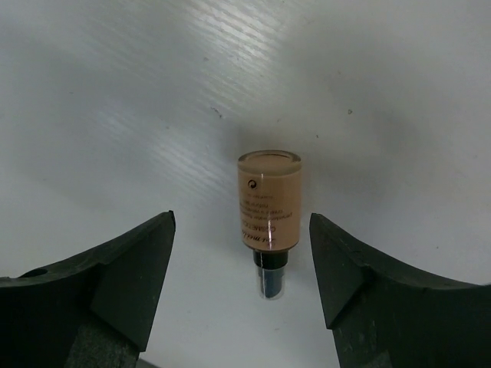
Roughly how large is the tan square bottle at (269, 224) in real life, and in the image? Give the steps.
Physical size ≈ 9.7 cm
Opposite edges: (269, 150), (269, 298)
Apparent size = 298 − 150 = 148 px
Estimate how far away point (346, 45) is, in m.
0.157
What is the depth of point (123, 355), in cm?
9.3
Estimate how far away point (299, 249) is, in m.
0.208
